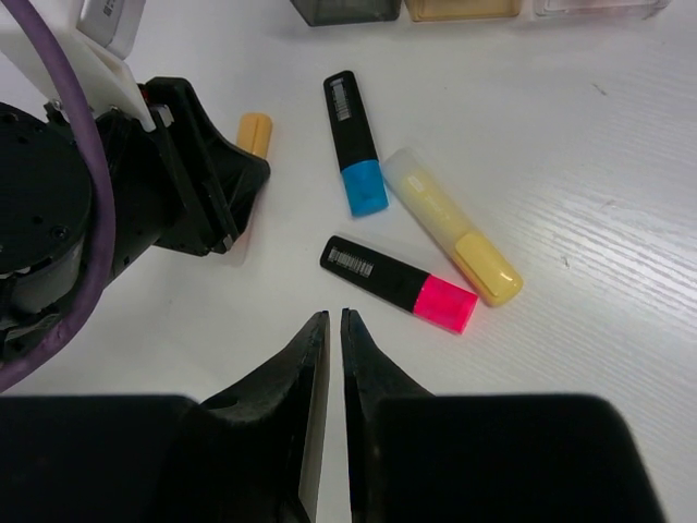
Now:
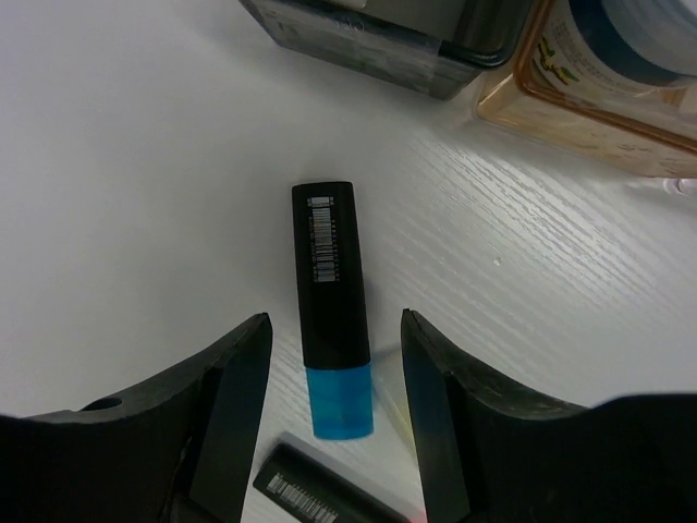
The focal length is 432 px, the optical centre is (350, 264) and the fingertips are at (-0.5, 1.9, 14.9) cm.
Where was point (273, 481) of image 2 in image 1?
[331, 252]
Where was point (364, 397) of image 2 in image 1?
[376, 178]
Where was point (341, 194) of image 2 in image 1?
[346, 76]
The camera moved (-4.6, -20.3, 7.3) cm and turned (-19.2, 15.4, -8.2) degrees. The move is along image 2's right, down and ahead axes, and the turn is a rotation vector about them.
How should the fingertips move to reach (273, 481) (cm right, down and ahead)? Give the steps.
Match in image 1: (331, 252)
Lens distortion: small
Without the rotation = (331, 252) rotated by (19.2, -15.4, 8.2) degrees = (217, 83)
Disparity in y = 83 − 481 = -398 px
Pixels from centre = 83 − 264 = -181 px
Depth = (focal length × move down − pixels from centre × move ahead) / disparity = (432 × (-20.3) − (-181) × 7.3) / (-398) = (-8769.6 − (-1321.3)) / (-398) = -7448.3 / (-398) = 18.7 cm
Right of the camera = (x − centre x) × depth / focal length = (273 − 350) × 18.7 / 432 = -3.3 cm
Down from the camera = (y − centre y) × depth / focal length = (481 − 264) × 18.7 / 432 = 9.4 cm
From the fingertips = (right, down, depth) − fingertips = (-3.3, 9.4, 18.7) − (-0.5, 1.9, 14.9) = (-2.8, 7.5, 3.8) cm
Between the fingers? no
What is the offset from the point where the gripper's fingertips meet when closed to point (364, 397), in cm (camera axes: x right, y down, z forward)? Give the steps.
Match in image 1: (376, 178)
Lens distortion: small
Without the rotation = (376, 178) rotated by (19.2, -15.4, 8.2) degrees = (279, 3)
Disparity in y = 3 − 397 = -394 px
Pixels from centre = 3 − 264 = -261 px
Depth = (focal length × move down − pixels from centre × move ahead) / disparity = (432 × (-20.3) − (-261) × 7.3) / (-394) = (-8769.6 − (-1905.3)) / (-394) = -6864.3 / (-394) = 17.4 cm
Right of the camera = (x − centre x) × depth / focal length = (364 − 350) × 17.4 / 432 = 0.6 cm
Down from the camera = (y − centre y) × depth / focal length = (397 − 264) × 17.4 / 432 = 5.4 cm
From the fingertips = (right, down, depth) − fingertips = (0.6, 5.4, 17.4) − (-0.5, 1.9, 14.9) = (1.1, 3.5, 2.5) cm
Between the fingers? no
